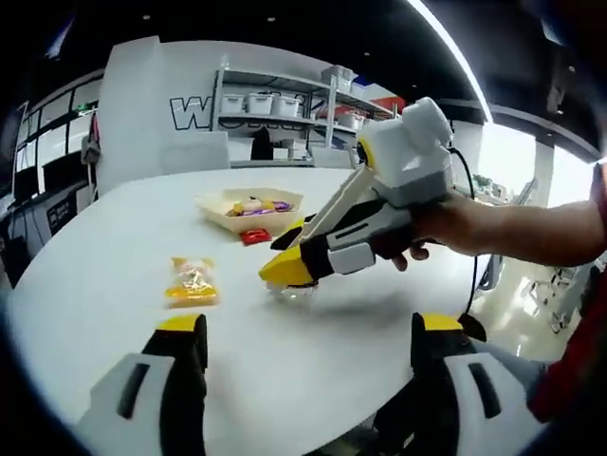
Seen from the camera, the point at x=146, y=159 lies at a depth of one hundred eighty-one centimetres.
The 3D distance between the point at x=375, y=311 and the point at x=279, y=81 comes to two hundred eighty centimetres.
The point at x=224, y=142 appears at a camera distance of one hundred seventeen centimetres.
